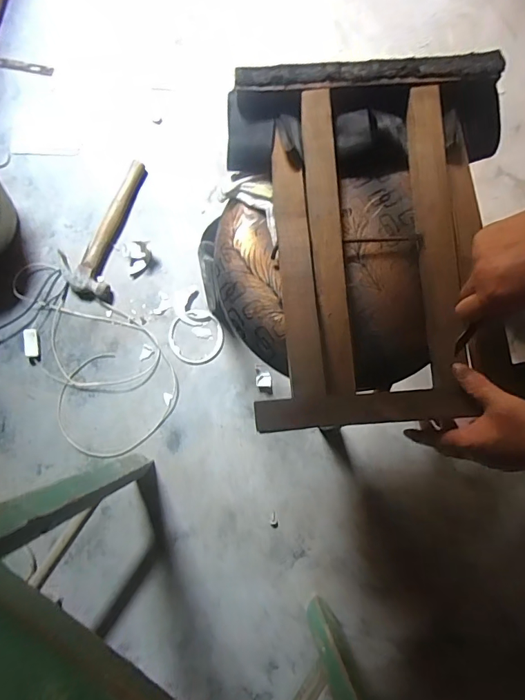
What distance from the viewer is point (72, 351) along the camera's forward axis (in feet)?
3.160

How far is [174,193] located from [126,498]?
703 mm

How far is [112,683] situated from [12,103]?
4.126ft

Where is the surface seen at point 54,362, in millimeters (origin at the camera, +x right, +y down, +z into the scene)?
(-463, 29, 959)

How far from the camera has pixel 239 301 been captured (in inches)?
19.04

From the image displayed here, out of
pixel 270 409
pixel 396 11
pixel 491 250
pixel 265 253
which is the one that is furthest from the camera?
pixel 396 11

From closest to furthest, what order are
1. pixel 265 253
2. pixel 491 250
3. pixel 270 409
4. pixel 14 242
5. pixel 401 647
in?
pixel 491 250 → pixel 270 409 → pixel 265 253 → pixel 401 647 → pixel 14 242

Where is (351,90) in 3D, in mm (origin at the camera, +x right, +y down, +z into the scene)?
(99, -286, 477)

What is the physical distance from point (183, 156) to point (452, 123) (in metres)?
0.712

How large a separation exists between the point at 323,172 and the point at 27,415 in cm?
83.0

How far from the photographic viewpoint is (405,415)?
408 mm

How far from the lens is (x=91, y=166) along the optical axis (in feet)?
3.484

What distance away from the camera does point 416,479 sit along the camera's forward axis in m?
0.914

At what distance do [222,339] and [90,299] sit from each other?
0.316m

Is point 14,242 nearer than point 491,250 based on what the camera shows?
No

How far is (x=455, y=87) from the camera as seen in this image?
0.481 metres

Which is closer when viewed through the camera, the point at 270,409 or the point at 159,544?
the point at 270,409

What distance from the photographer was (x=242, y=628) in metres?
0.897

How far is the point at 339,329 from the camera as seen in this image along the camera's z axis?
0.445m

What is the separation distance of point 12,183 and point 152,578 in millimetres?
949

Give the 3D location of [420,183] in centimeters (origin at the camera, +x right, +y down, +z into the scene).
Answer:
(17.4, -18.4, 47.6)

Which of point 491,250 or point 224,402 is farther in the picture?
point 224,402

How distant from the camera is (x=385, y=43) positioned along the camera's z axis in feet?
3.599
